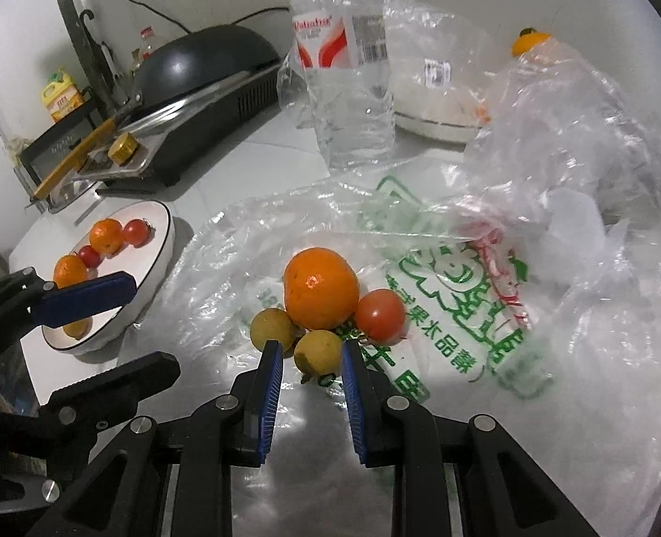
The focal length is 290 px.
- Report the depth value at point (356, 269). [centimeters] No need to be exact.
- Maybe 18 cm.
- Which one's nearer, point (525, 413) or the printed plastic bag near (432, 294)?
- Closer: point (525, 413)
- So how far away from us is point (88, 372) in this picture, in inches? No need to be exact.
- About 6 in.
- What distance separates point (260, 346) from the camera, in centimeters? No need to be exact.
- It's 15 cm away.
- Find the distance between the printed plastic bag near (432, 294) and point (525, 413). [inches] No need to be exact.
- roughly 4 in
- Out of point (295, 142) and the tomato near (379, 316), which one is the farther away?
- The farther one is point (295, 142).
